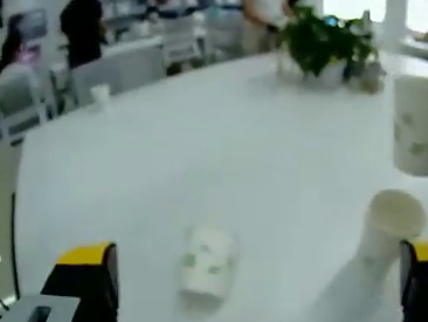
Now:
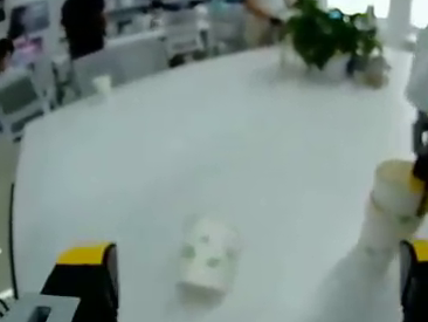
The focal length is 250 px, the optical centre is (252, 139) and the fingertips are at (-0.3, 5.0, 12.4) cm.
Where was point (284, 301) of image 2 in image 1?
[283, 306]
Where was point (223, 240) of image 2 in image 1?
[224, 249]
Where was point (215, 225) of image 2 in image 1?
[215, 234]
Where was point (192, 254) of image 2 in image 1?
[193, 262]
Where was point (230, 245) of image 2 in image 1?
[229, 253]
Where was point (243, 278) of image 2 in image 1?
[242, 283]
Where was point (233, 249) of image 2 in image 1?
[232, 256]
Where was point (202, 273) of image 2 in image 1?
[203, 280]
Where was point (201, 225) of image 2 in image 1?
[201, 233]
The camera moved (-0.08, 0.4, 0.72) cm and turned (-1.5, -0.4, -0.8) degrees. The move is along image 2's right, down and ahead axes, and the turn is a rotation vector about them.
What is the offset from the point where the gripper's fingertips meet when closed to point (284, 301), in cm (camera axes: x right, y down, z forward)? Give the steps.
Match in image 1: (283, 306)
Lens distortion: too large to triangulate
Depth ≈ 24.4 cm
Right of the camera ≈ 3.7 cm
Down from the camera ≈ 18.8 cm
Offset = (right, down, depth) - fingertips = (3.7, 18.8, 24.4) - (-0.3, 5.0, 12.4) = (4.0, 13.8, 12.0) cm
If I closed now, would that point be between the fingertips? no
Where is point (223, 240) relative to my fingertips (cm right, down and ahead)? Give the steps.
Match in image 1: (224, 249)
Lens distortion: small
With the camera's turn undone = (224, 249) rotated by (1.5, 0.4, 0.8) degrees = (225, 241)
Disparity in x = 225 - 223 = 2 px, too small to triangulate
Depth ≈ 27.5 cm
Right of the camera ≈ -3.4 cm
Down from the camera ≈ 11.9 cm
Offset = (right, down, depth) - fingertips = (-3.4, 11.9, 27.5) - (-0.3, 5.0, 12.4) = (-3.1, 6.9, 15.1) cm
If I closed now, would that point be between the fingertips? no
